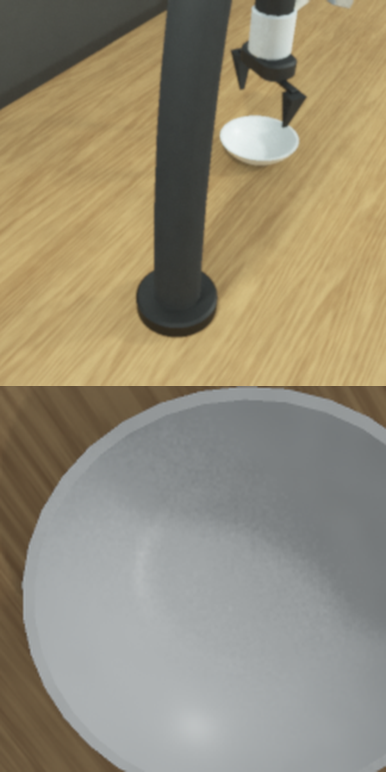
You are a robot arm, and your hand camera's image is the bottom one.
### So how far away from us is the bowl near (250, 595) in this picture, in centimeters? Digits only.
23.2

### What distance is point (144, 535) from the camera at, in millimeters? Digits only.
227

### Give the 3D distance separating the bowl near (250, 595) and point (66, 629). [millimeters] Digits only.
52

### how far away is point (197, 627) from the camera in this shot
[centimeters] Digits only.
23.7

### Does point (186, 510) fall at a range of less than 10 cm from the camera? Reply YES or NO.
NO.

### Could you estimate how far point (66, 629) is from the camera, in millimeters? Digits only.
222

